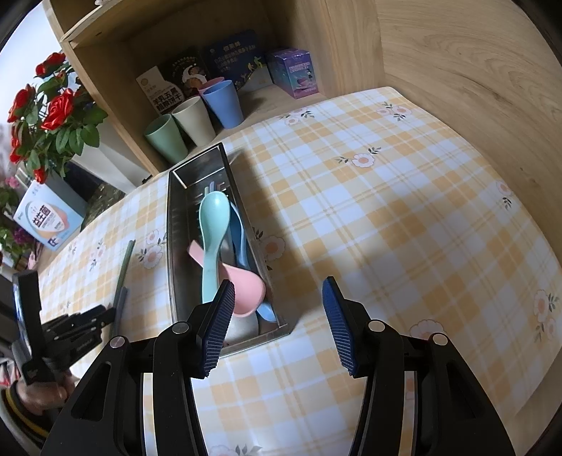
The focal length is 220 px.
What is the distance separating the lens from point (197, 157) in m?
0.311

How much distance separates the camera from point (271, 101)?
0.500 metres

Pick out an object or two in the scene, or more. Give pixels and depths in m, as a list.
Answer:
- steel utensil tray (176, 245): 0.227 m

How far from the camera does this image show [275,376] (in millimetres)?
157

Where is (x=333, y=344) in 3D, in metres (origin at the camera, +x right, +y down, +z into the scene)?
(0.044, 0.096, 0.162)

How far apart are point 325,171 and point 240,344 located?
222 mm

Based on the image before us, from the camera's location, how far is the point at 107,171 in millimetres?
363

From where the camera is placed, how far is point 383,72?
0.359 meters

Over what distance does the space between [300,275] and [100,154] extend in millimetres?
444

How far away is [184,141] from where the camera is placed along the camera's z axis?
458mm

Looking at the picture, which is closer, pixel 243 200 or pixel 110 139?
pixel 243 200

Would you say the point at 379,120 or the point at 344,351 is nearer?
the point at 344,351

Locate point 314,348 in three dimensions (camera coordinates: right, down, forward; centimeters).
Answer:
(2.8, 10.0, 16.4)

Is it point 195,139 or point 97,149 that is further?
point 195,139

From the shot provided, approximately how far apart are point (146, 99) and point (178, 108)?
0.427ft

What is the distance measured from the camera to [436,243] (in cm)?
18.2

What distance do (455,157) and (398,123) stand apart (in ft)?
0.371

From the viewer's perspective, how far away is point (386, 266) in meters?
0.187
